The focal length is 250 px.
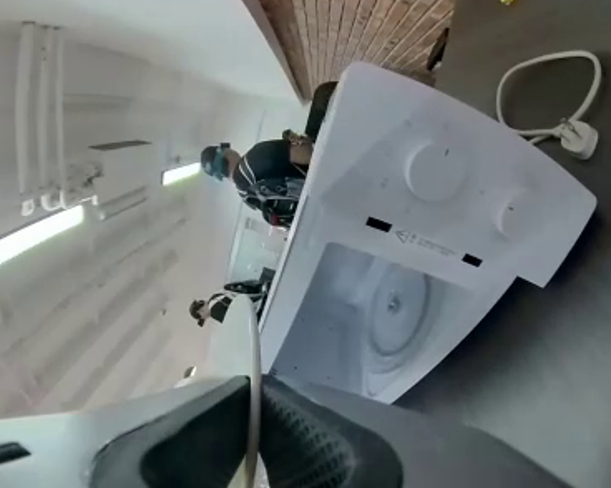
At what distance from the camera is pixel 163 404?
0.062 meters

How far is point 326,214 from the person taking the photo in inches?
8.91

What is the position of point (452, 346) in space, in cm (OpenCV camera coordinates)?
(18.9, 12.5, 28.9)

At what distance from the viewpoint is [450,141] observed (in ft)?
0.502

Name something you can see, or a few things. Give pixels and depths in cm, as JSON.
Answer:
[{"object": "plate", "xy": [254, 405], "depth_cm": 9.4}]

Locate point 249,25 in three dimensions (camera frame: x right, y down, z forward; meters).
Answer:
(-0.232, -1.134, 1.032)

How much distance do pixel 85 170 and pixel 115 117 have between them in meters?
0.812

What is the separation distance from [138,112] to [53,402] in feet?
14.970

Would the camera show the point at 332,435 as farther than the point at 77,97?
No

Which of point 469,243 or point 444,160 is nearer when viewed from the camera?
point 444,160

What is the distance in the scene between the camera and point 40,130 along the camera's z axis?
3.485ft

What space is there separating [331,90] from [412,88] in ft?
4.479

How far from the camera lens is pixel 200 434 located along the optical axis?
2.45 inches

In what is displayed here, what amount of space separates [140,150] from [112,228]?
1499 mm

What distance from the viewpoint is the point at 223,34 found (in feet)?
3.942

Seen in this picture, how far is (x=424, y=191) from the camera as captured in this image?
0.169 m

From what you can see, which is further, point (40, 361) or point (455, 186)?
point (40, 361)

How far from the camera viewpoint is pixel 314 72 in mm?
2234
